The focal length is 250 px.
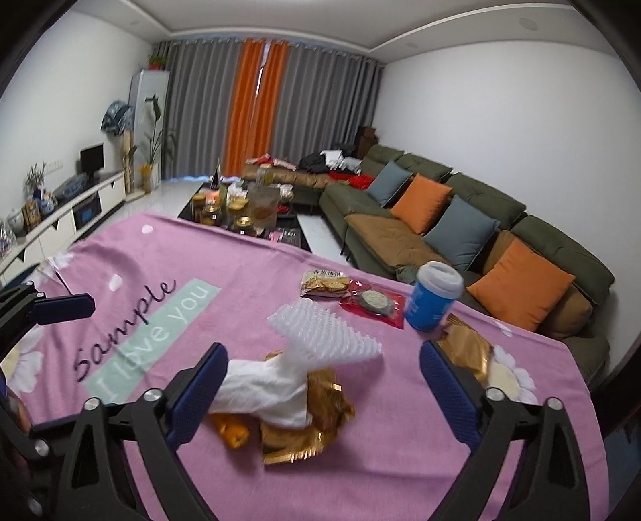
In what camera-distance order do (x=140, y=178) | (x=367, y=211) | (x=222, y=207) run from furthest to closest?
(x=140, y=178), (x=367, y=211), (x=222, y=207)

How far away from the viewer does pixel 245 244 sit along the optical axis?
1.192 ft

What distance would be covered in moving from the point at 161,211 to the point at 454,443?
2.73m

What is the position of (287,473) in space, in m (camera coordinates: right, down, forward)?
(-0.023, 0.141, 0.118)

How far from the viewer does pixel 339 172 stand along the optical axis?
2.66 metres

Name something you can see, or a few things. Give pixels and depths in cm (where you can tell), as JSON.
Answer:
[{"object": "gold wrapper", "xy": [316, 425], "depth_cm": 13.7}, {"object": "crumpled white tissue", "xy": [264, 389], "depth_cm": 14.1}, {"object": "pink cloth", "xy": [167, 256], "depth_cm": 30.0}, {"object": "blue cup", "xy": [432, 296], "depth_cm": 25.1}, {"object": "green sofa", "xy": [491, 195], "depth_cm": 128.2}, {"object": "white foam net", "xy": [320, 329]}]

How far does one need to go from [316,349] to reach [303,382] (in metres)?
0.02

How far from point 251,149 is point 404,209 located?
2523 mm

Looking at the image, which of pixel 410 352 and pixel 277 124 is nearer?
pixel 410 352

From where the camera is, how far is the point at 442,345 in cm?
23.3

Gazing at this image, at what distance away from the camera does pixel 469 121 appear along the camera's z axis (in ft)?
5.29

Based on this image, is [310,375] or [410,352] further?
[410,352]

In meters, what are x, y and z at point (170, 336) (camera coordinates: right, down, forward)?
(-0.143, 0.070, 0.196)

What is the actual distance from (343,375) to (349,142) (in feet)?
12.59

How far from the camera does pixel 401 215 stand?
1.78 metres

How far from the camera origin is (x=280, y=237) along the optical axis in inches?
41.89

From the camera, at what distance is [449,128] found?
1867 millimetres

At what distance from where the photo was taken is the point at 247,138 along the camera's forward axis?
3.15 metres
